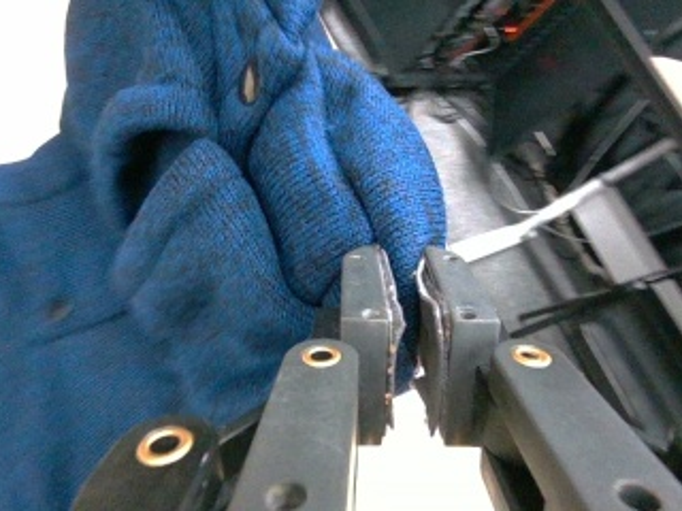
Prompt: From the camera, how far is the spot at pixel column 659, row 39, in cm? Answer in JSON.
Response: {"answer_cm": 120.6}

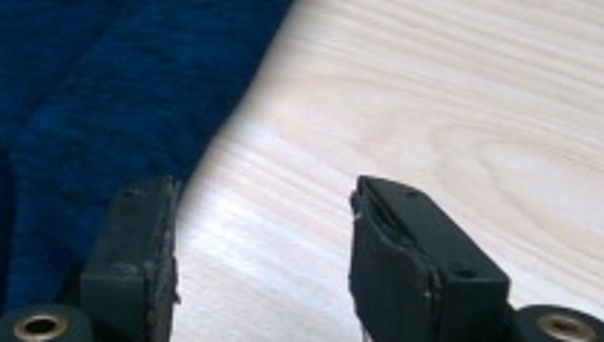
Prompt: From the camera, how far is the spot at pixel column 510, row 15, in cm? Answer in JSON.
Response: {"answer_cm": 22.4}

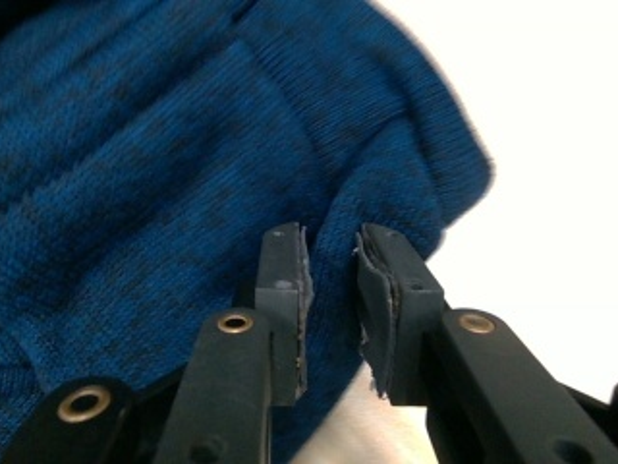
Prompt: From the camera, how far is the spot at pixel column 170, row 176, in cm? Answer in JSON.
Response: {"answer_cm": 9.7}

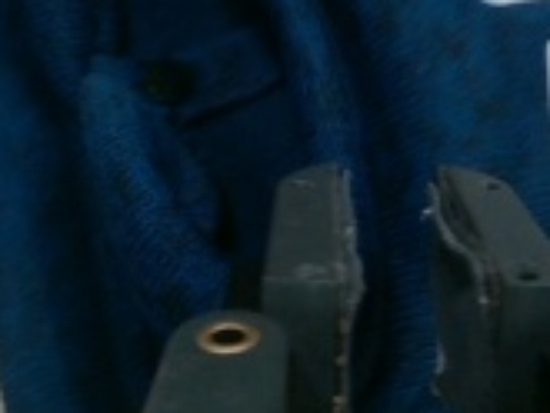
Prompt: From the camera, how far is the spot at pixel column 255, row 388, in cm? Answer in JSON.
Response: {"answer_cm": 6.3}

